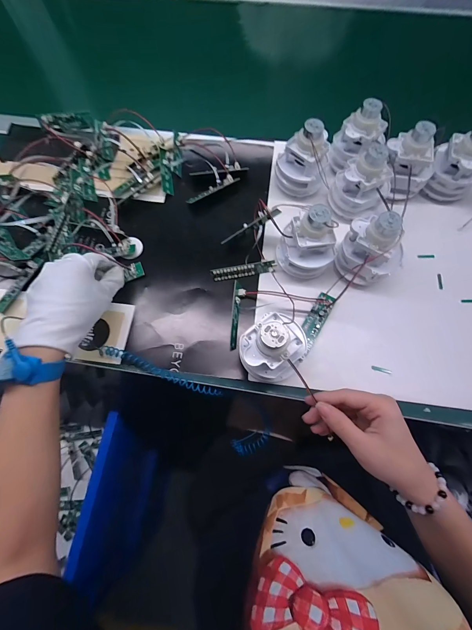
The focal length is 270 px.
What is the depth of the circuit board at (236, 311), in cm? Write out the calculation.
Opposite edges: (237, 281), (231, 350)
True size ≈ 8.4 cm
Apparent size = sqrt((237 - 231)^2 + (350 - 281)^2) = 69 px
Depth = focal length * true size / apparent size = 270 * 8.4 / 69 = 32.9 cm
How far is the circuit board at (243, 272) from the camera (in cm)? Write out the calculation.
Opposite edges: (211, 277), (276, 265)
True size ≈ 8.5 cm
Apparent size = sqrt((276 - 211)^2 + (277 - 265)^2) = 66 px
Depth = focal length * true size / apparent size = 270 * 8.5 / 66 = 34.8 cm
